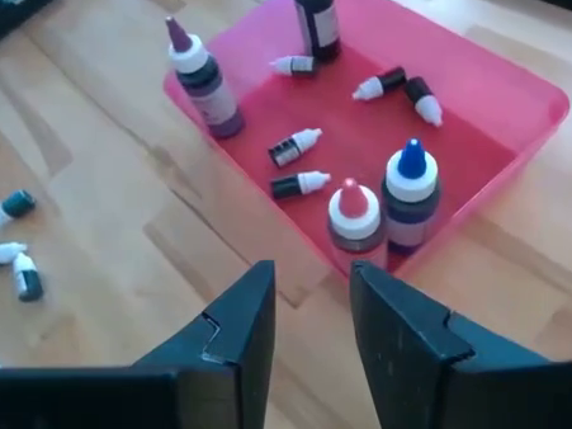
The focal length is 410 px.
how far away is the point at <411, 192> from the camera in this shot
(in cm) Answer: 22.5
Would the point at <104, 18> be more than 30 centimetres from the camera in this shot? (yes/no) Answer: yes
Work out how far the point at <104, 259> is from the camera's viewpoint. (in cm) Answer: 36.2
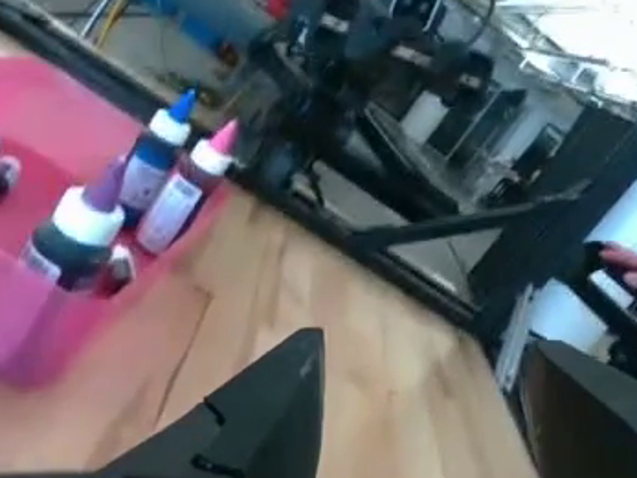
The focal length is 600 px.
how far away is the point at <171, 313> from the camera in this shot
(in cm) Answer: 35.2
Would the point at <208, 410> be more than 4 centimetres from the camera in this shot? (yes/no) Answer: yes
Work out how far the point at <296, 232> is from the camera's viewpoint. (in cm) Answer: 55.6
